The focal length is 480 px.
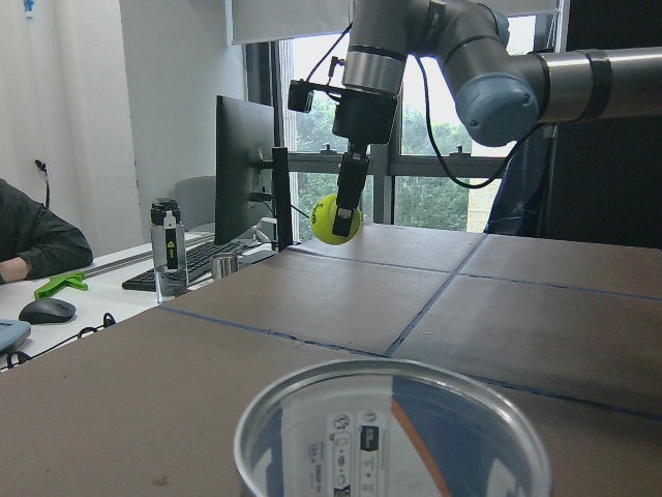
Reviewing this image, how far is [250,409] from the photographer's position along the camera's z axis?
15.5cm

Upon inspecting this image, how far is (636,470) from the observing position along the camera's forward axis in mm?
407

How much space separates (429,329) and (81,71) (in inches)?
87.39

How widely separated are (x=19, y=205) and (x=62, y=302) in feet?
1.459

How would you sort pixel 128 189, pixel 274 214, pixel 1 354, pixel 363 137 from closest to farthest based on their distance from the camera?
pixel 363 137
pixel 1 354
pixel 274 214
pixel 128 189

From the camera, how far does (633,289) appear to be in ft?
2.816

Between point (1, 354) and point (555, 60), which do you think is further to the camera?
point (1, 354)

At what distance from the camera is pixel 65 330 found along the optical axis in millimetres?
932

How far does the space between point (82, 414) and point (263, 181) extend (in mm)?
894

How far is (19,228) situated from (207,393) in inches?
41.01

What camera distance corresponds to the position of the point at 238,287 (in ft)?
2.896

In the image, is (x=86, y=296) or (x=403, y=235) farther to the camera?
(x=403, y=235)

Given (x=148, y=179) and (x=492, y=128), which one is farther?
(x=148, y=179)

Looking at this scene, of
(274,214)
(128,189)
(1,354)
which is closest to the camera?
(1,354)

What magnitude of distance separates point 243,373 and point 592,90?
1.607 feet

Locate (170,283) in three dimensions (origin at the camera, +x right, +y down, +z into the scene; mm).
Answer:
(-344, 68, 1028)

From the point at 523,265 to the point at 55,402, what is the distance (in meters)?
0.862

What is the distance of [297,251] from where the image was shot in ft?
3.725

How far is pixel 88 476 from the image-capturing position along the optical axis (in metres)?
0.405

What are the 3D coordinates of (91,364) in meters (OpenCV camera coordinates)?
(-0.298, 0.141, 0.597)

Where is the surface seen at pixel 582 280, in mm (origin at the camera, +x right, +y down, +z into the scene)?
(476, 54, 911)

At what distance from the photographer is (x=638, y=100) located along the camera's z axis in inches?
19.48

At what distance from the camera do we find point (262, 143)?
4.251ft
